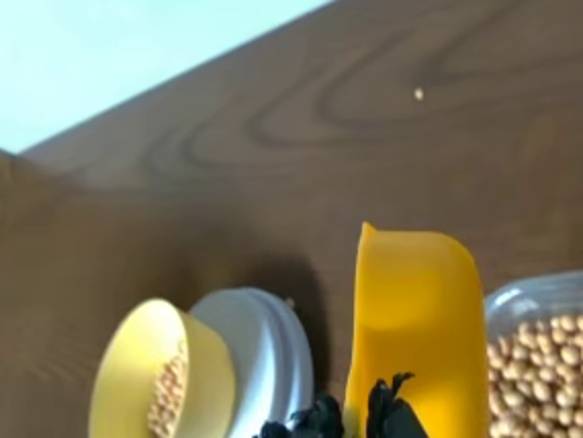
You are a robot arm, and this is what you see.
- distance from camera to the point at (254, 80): 0.628 m.
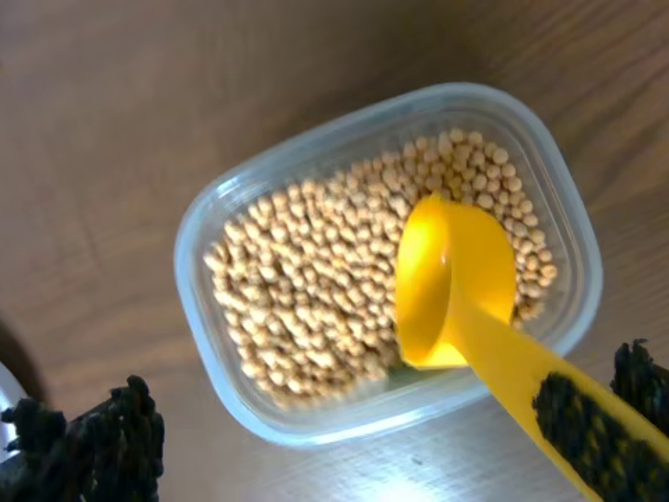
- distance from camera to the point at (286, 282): 0.202 m.
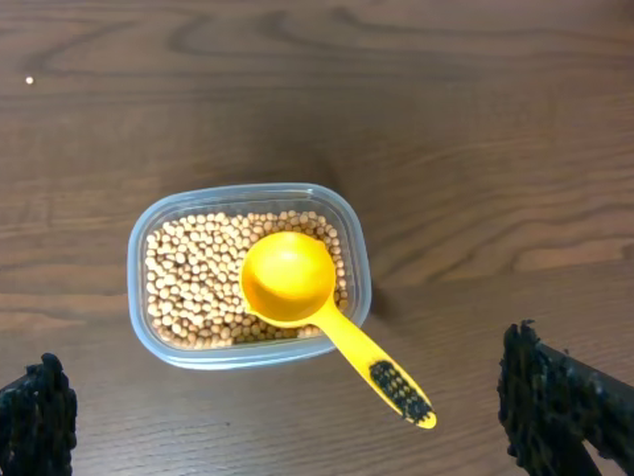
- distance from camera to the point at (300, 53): 0.422 m.
